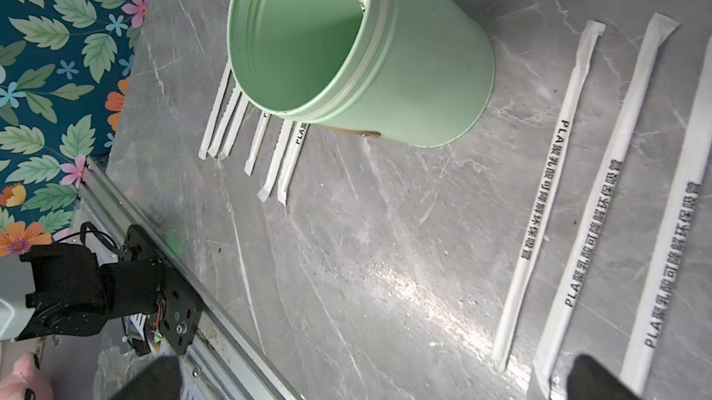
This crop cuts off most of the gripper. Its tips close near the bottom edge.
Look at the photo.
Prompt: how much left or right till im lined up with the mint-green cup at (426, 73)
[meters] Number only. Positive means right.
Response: +0.034

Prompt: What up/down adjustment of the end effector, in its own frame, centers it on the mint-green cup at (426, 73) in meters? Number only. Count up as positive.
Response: +0.028

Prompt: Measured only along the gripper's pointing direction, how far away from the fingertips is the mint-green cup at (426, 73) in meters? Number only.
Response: 0.150

